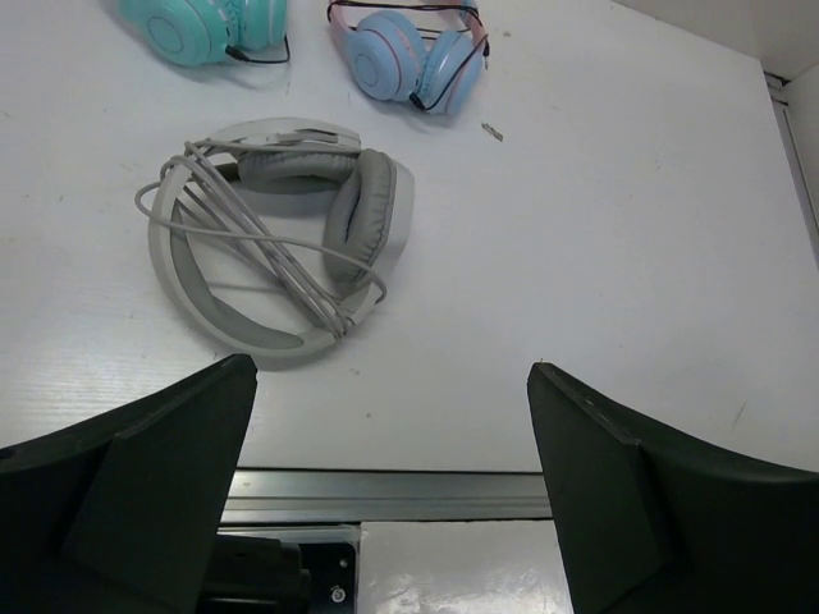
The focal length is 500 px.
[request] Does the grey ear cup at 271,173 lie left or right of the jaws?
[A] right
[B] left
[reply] [B] left
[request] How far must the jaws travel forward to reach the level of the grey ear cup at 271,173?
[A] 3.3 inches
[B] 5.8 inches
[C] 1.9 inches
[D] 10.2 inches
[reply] [D] 10.2 inches
